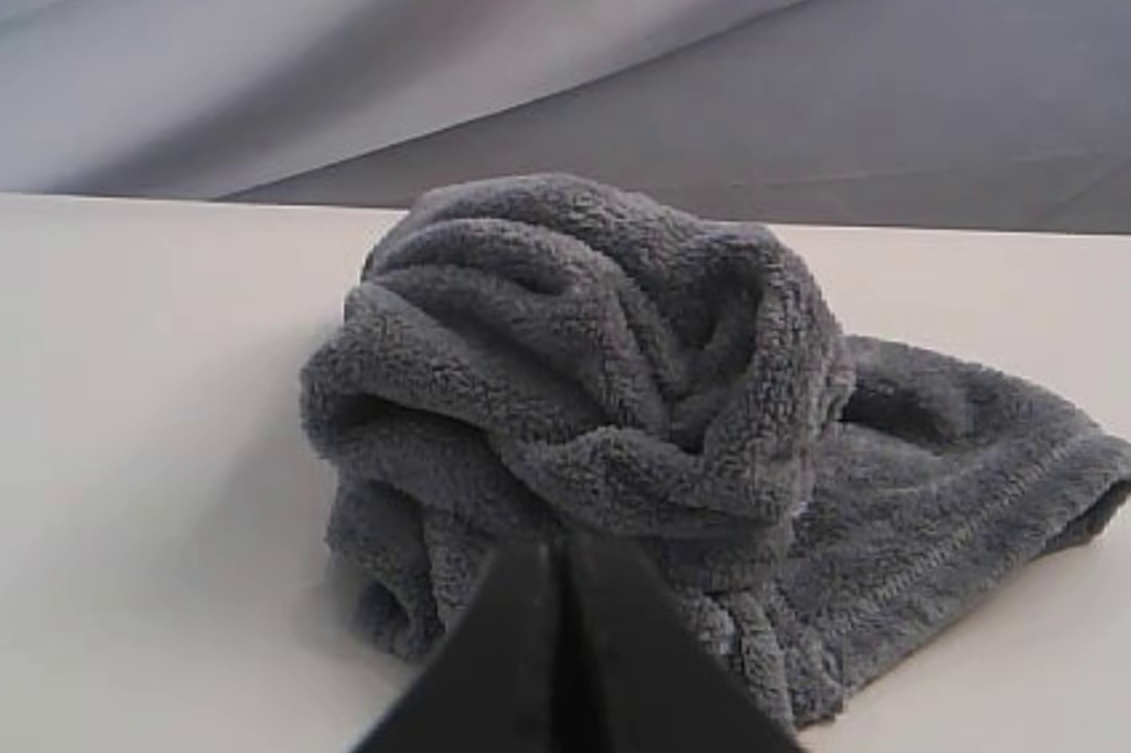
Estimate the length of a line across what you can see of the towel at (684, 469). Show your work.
Real span ≈ 24.4 cm
Endpoints: (305, 368), (1029, 562)
Span in pixels = sqrt((1029 - 305)^2 + (562 - 368)^2) = 750 px
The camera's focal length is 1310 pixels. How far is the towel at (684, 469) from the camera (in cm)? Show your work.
Depth = focal length * real span / span in pixels = 1310 * 24.4 / 750 = 42.6 cm
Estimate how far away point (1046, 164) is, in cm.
110.7
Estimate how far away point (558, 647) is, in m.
0.099
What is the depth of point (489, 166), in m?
1.127
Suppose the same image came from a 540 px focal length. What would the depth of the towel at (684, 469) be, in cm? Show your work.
Depth = focal length * real span / span in pixels = 540 * 24.4 / 750 = 17.6 cm
